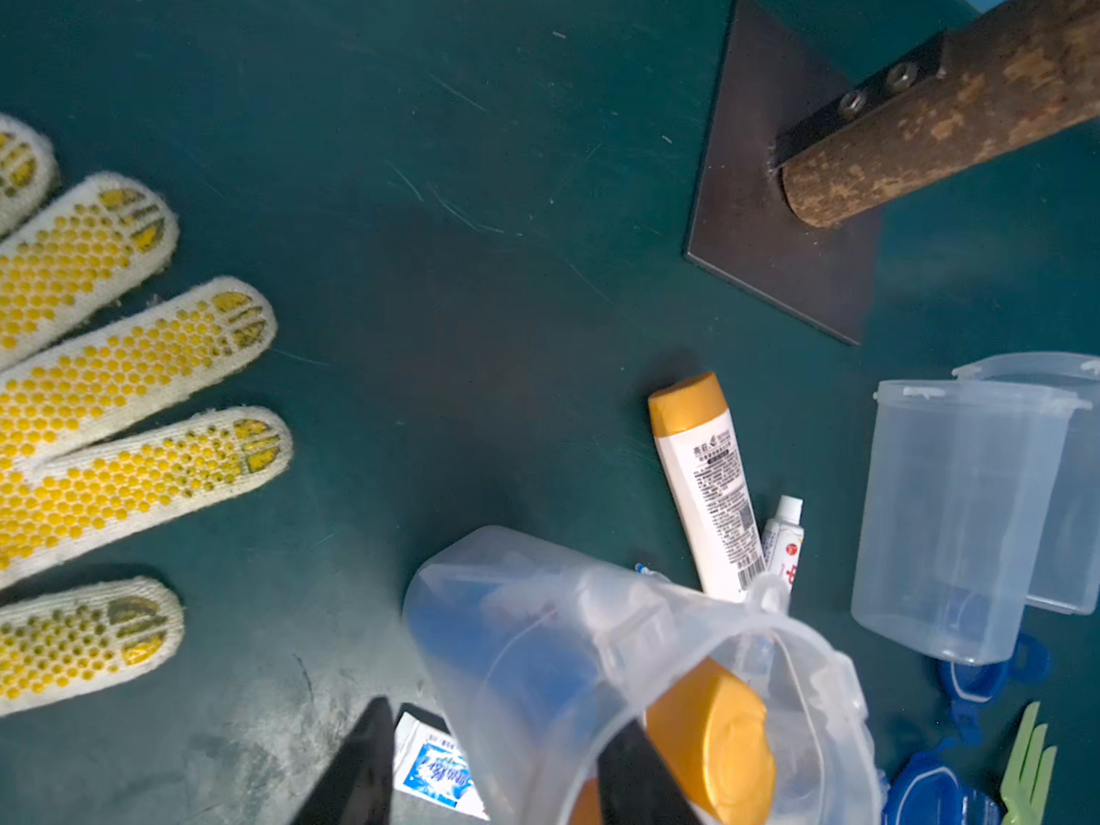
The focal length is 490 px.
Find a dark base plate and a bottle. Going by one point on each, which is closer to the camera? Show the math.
Dark base plate: at (796, 264), depth ≈ 27.5 cm
Bottle: at (694, 433), depth ≈ 22.8 cm
Depths: 22.8 < 27.5
Closer to the camera: bottle
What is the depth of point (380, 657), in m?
0.20
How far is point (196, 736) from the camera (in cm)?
17.7
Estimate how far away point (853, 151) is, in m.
0.23
